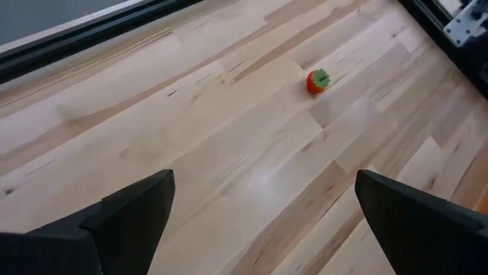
To aim the TCP right at the fruit at pixel (317, 79), is that up or down in the image?
A) up
B) down
A)
how far forward must the claw go to be level with the fruit at pixel (317, 79)
A) 0.442 m
B) 0.282 m
B)
left or right of the jaws: the fruit at pixel (317, 79)
A) left
B) right
B)
